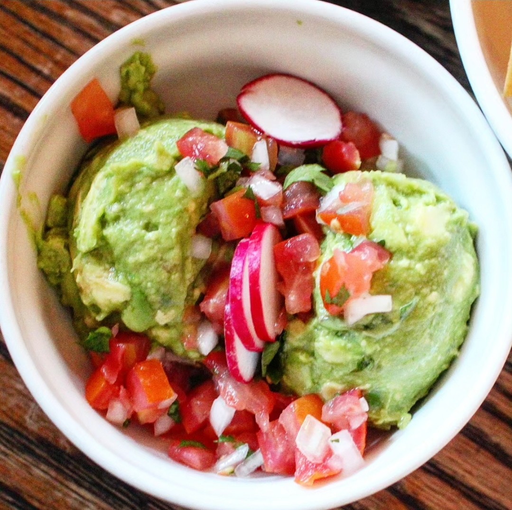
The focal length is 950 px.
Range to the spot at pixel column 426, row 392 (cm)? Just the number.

23.9

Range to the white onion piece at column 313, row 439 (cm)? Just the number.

23.1

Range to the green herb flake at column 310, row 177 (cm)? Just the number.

23.7

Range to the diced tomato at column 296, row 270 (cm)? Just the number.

23.4

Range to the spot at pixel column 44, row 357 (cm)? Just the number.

23.3

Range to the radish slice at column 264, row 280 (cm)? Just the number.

22.9

